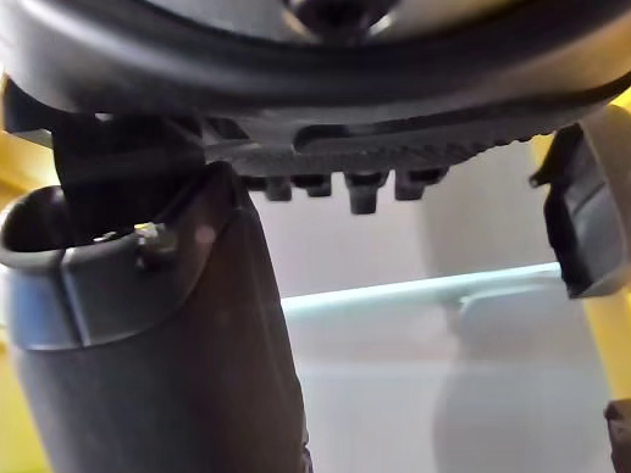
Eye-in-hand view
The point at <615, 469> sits 97 millimetres from the camera.
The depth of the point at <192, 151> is 63 millimetres.
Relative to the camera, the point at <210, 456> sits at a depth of 64 millimetres.
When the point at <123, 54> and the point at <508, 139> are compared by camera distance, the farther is the point at <508, 139>.
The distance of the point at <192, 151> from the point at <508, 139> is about 61 millimetres.
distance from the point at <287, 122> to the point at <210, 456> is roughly 59 millimetres
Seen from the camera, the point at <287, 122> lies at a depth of 61 millimetres.
